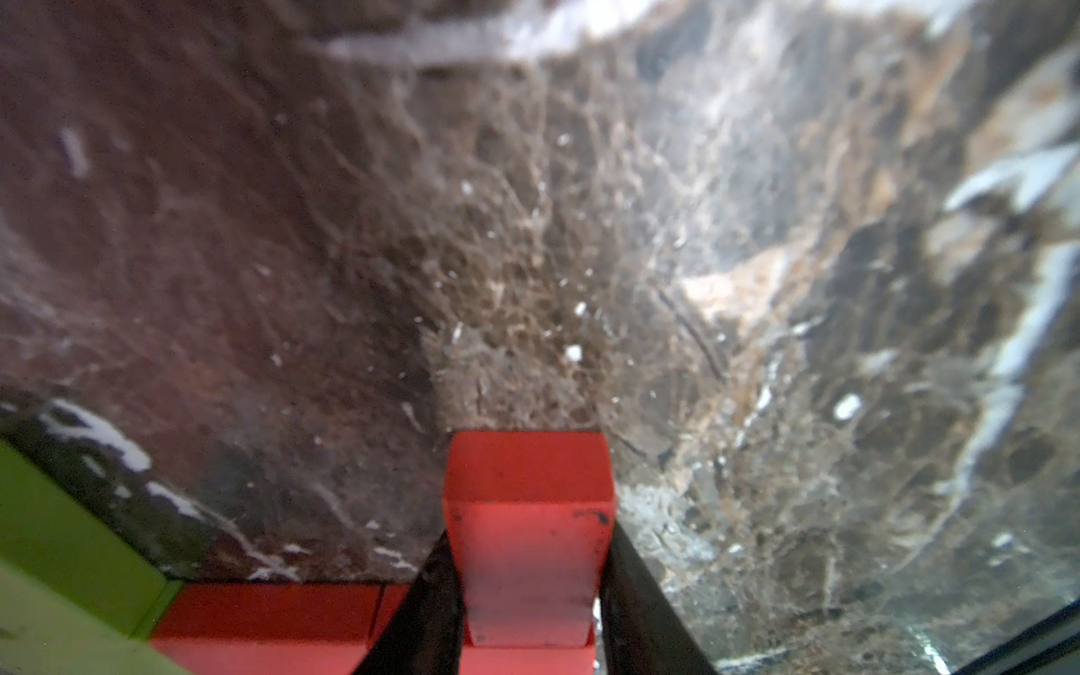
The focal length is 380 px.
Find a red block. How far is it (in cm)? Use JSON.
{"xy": [530, 486], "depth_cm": 6.6}
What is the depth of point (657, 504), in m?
0.088
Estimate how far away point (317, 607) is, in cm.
10.6
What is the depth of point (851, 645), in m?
0.132
